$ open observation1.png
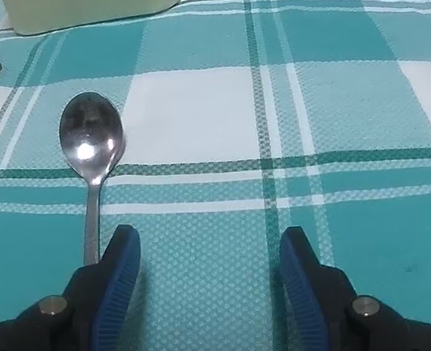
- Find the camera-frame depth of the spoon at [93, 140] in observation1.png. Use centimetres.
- 17.8 cm.
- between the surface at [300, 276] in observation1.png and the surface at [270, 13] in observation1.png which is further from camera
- The surface at [270, 13] in observation1.png.
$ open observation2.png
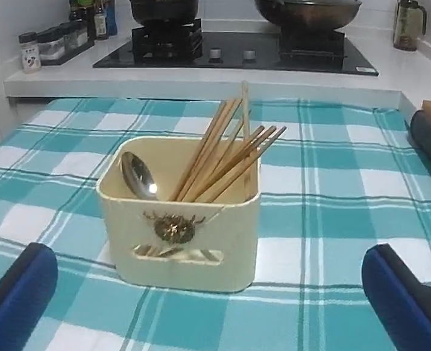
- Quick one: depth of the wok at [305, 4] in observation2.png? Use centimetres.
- 84.6 cm.
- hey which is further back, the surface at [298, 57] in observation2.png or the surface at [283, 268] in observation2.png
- The surface at [298, 57] in observation2.png.
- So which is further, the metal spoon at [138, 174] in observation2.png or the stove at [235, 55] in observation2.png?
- The stove.
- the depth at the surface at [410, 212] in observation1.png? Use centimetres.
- 15.5 cm.
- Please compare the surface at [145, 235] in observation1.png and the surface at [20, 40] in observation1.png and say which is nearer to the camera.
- The surface at [145, 235] in observation1.png.
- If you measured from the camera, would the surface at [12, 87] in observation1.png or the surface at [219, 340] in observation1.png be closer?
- The surface at [219, 340] in observation1.png.
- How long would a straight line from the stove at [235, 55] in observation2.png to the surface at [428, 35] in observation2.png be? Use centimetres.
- 65.7 cm.
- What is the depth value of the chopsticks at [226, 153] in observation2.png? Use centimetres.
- 43.6 cm.
